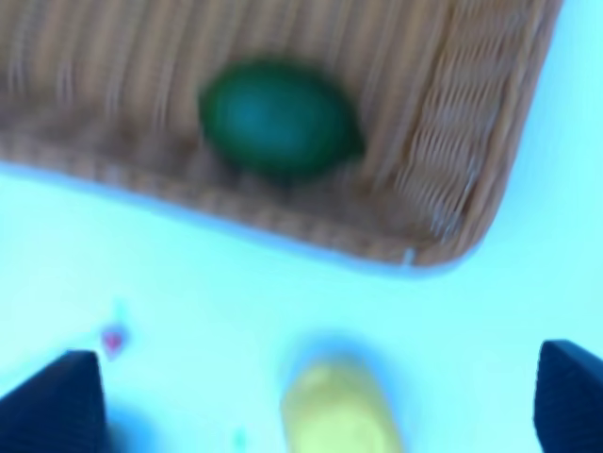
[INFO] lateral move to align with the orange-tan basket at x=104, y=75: left: 11 cm
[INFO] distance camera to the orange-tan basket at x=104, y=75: 30 cm
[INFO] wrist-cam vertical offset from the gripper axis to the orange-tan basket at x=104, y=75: up: 3 cm
